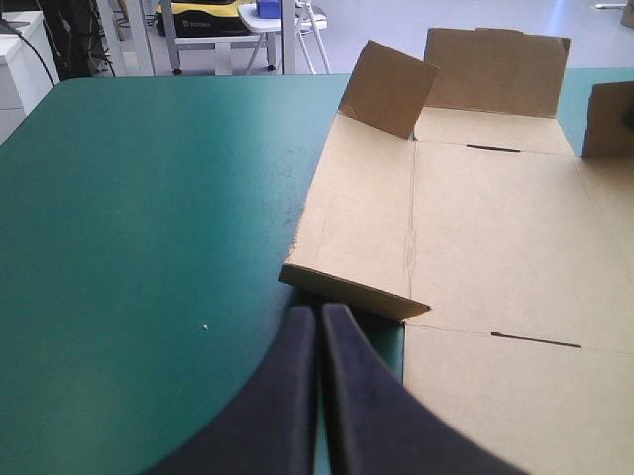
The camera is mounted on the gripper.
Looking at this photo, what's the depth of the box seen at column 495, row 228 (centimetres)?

45.2 cm.

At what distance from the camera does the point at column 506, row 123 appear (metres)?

0.624 m.

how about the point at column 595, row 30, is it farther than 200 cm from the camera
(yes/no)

Yes.

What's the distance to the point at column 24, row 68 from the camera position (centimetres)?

156.9 cm.

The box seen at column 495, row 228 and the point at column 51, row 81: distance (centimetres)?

178.5 cm.

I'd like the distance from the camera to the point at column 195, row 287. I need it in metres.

0.389 m.

